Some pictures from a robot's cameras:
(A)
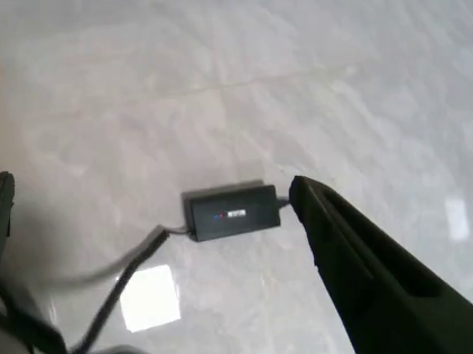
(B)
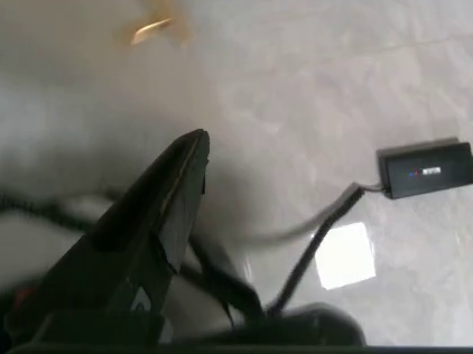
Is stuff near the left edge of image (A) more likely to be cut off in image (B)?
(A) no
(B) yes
(A) no
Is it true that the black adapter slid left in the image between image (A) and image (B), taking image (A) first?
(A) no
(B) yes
(A) no
